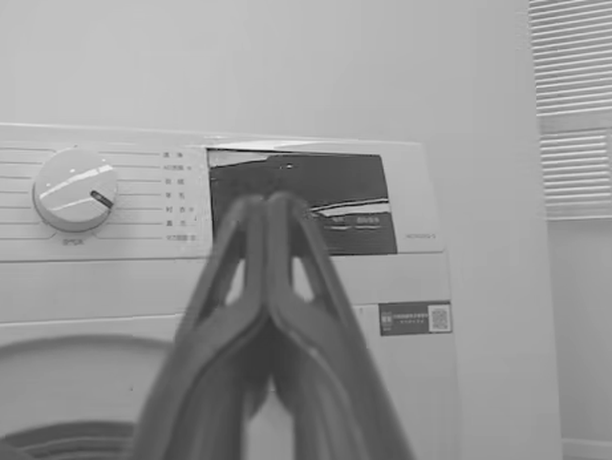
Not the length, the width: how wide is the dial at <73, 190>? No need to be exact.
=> 6 cm
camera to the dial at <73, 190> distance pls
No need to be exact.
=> 45 cm
